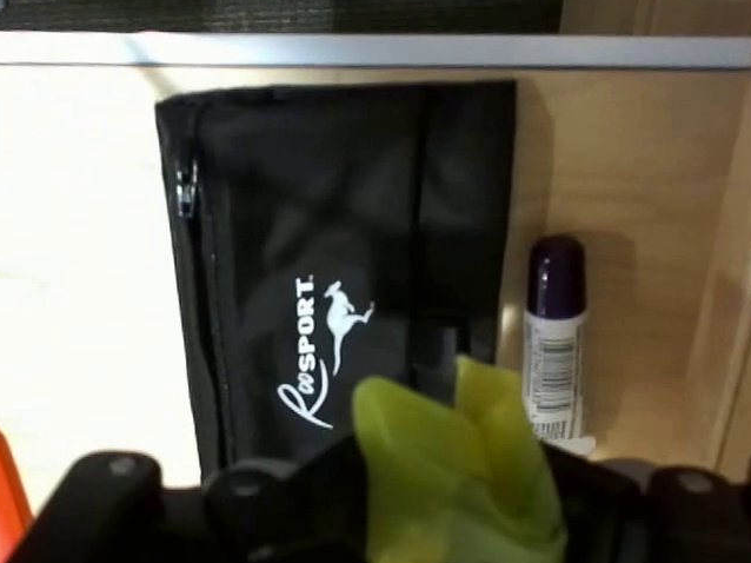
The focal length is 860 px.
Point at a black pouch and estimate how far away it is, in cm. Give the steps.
Position in the image: (333, 181)
Opposite edges: (179, 286), (503, 246)
Apparent span = √((503 - 179)² + (286 - 246)²) = 326 px
Actual span ≈ 10.3 cm
Distance from the camera = focal length × actual span / apparent span = 860 × 10.3 / 326 = 27.2 cm
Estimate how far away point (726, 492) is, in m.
0.125
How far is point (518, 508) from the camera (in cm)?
14.0
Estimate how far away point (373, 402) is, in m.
0.151
